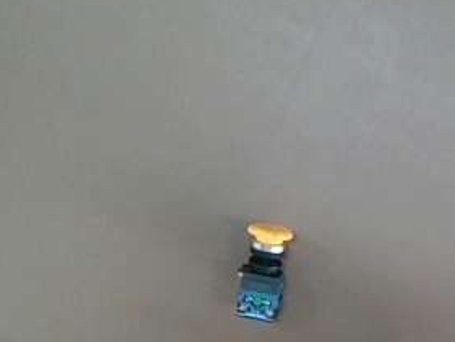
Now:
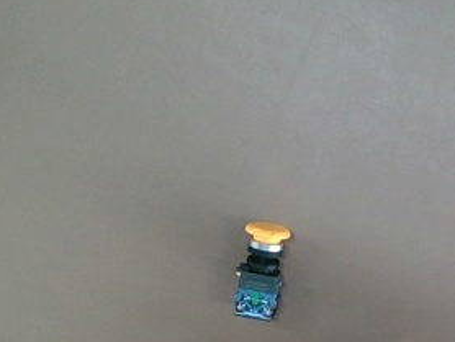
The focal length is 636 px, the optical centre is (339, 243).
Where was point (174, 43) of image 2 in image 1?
[177, 44]
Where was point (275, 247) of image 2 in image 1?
[278, 248]
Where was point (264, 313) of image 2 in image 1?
[266, 314]
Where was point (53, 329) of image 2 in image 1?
[55, 329]
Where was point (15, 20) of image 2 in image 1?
[19, 20]
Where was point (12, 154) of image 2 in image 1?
[15, 154]
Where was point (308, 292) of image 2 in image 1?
[310, 293]
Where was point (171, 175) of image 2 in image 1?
[173, 176]
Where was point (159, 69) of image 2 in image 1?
[162, 70]
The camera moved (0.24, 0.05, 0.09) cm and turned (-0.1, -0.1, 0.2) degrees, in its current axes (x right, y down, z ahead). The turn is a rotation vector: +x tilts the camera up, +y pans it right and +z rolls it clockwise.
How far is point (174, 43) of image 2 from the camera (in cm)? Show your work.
In image 1: (177, 44)
Lens distortion: small
With the camera's turn undone = (177, 44) rotated by (0.1, 0.1, -0.2) degrees = (177, 43)
Parallax in x = 177 - 174 = 3 px, too small to triangulate
Depth by eye ~ 53.6 cm
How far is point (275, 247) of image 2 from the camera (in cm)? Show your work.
In image 1: (278, 248)
Lens distortion: small
With the camera's turn undone = (278, 248) rotated by (0.1, 0.1, -0.2) degrees = (279, 247)
Parallax in x = 279 - 275 = 4 px, too small to triangulate
Depth by eye ~ 53.0 cm
